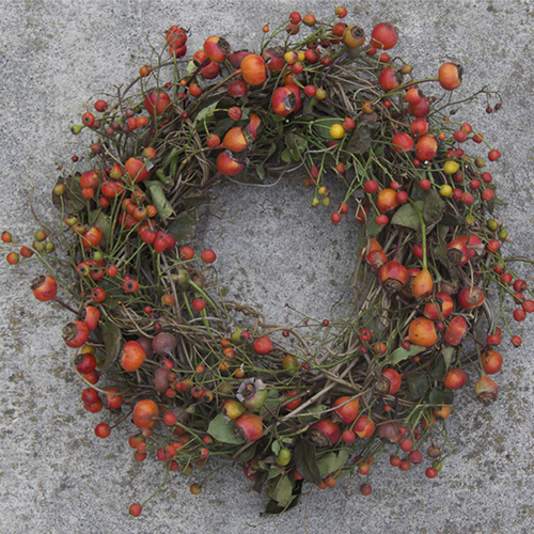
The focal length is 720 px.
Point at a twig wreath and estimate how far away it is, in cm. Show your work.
Location: (250, 362)
Endpoints: (139, 512), (387, 25)
Span in pixels = sqrt((387 - 139)^2 + (512 - 25)^2) = 547 px
Real span: about 37.6 cm
Distance = focal length * real span / span in pixels = 720 * 37.6 / 547 = 49.5 cm
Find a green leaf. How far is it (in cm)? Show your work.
Location: (110, 343)
Endpoints: (105, 372), (111, 323)
Span in pixels = sqrt((111 - 105)^2 + (372 - 323)^2) = 49 px
Real span: about 3.3 cm
Distance = focal length * real span / span in pixels = 720 * 3.3 / 49 = 48.5 cm
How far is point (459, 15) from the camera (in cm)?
54.9
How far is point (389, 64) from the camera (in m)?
0.50
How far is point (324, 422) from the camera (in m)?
0.48
